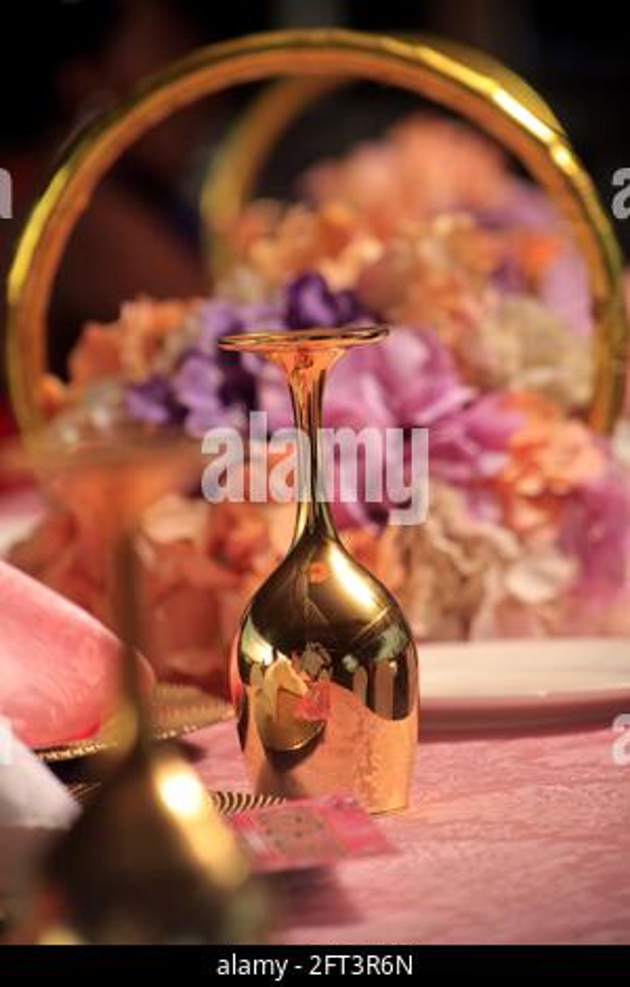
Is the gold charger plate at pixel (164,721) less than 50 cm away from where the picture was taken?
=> No
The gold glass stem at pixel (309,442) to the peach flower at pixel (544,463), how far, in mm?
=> 316 mm
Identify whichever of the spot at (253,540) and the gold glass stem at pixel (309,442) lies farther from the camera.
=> The spot at (253,540)
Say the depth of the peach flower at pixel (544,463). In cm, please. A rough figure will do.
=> 148 cm
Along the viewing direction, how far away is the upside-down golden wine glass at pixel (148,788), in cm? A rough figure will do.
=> 101 cm
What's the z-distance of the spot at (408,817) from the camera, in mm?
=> 1181 mm
